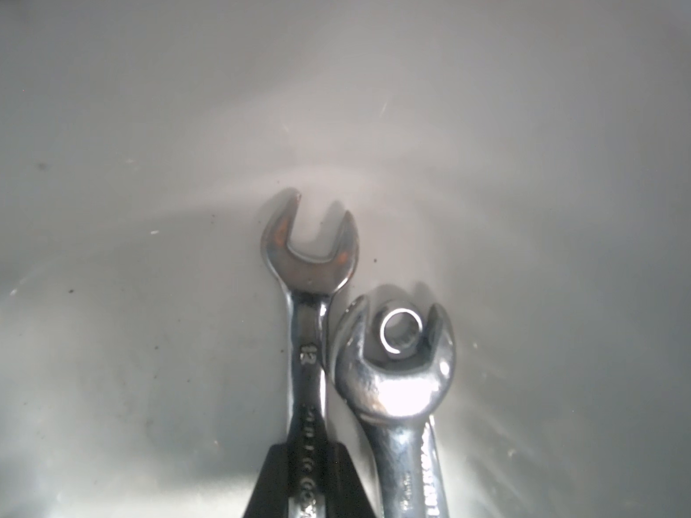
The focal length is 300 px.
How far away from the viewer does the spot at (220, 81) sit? 0.075 meters
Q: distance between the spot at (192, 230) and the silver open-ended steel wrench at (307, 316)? 0.039 meters
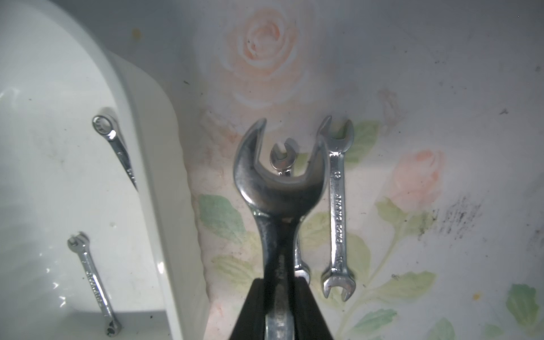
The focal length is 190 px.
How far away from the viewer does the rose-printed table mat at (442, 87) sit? 0.140 meters
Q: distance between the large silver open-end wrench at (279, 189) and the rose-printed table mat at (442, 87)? 0.149 meters
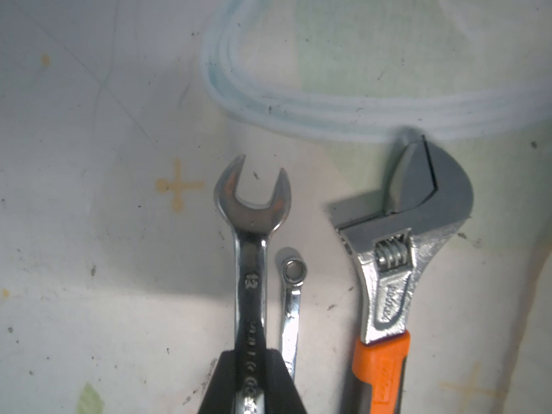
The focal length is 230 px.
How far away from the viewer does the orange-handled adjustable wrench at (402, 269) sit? 0.112 meters
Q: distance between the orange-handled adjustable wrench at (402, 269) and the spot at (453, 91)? 0.079 meters
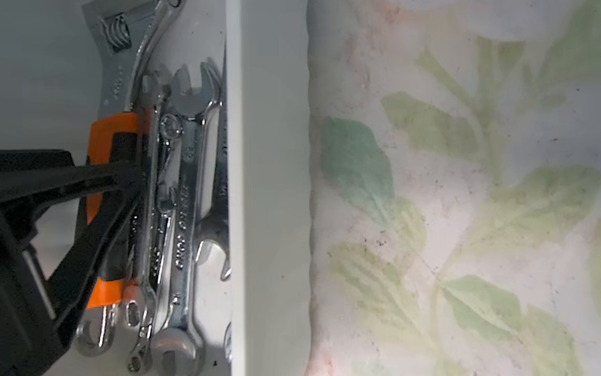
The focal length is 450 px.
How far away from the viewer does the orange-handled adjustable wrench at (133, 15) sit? 0.267 meters
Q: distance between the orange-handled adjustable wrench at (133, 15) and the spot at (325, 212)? 0.146 meters
